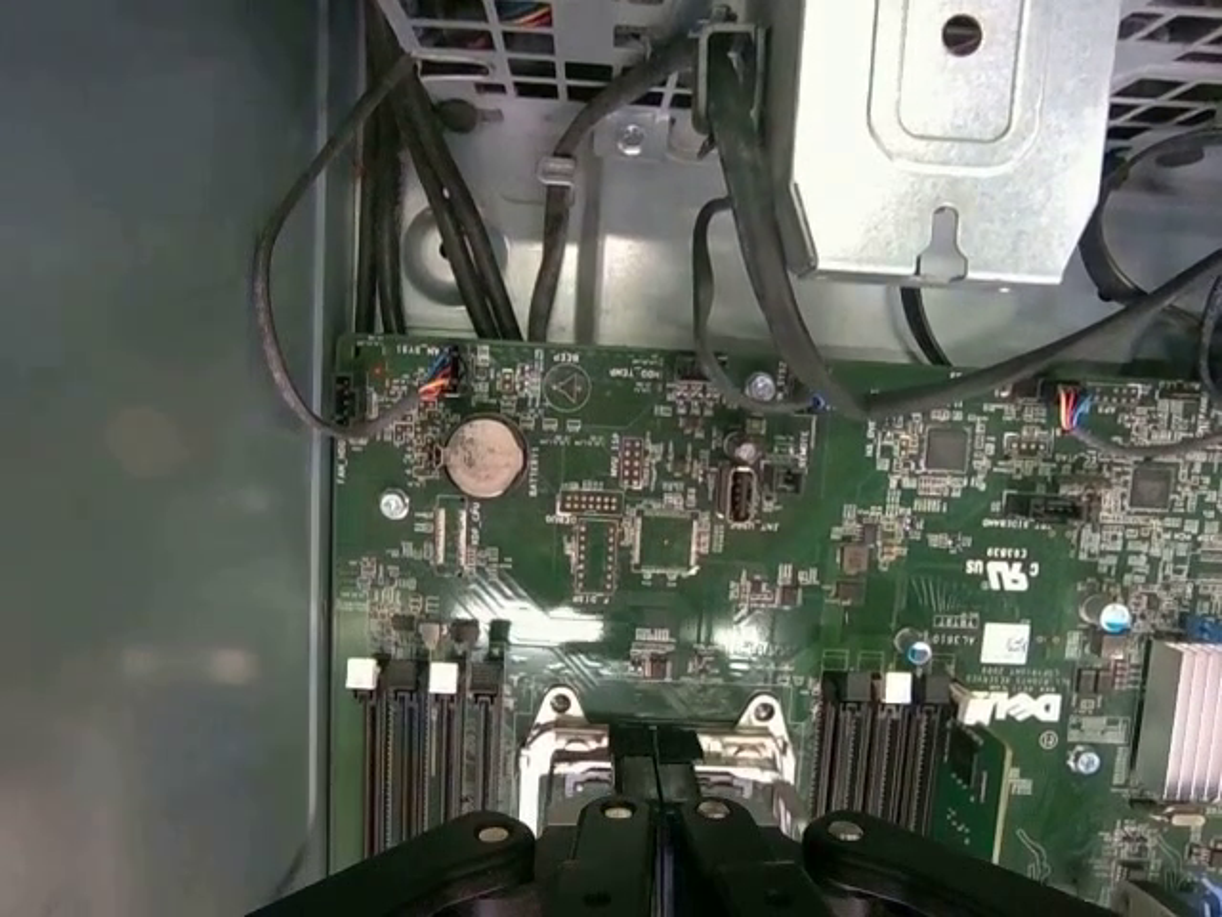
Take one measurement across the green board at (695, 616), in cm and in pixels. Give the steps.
Physical span ≈ 23.0 cm
Endpoints: (335, 600), (1151, 637)
Apparent span = sqrt((1151 - 335)^2 + (637 - 600)^2) = 817 px
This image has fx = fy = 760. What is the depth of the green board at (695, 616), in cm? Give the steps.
Distance from the camera = focal length * physical span / apparent span = 760 * 23.0 / 817 = 21.4 cm
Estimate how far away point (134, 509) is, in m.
0.12
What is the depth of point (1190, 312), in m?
0.20
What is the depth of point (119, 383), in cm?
11.4
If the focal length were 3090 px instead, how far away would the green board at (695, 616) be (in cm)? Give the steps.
Distance from the camera = focal length * physical span / apparent span = 3090 * 23.0 / 817 = 87.0 cm
